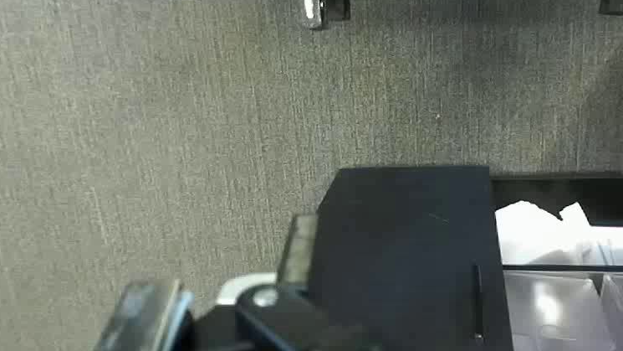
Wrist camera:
Operator: Camera distance of the point at <436, 157>?
Options: 2.67m | 11.34m | 5.51m | 1.30m
Robot: 1.30m
Operator: Say whether the point at <328, 257> sits closer to the lens than the point at <145, 90> does.
Options: No | Yes
Robot: Yes
Operator: Let me check the distance from the point at <50, 263> to the point at <145, 90>.
Options: 0.28m | 0.56m
Robot: 0.56m
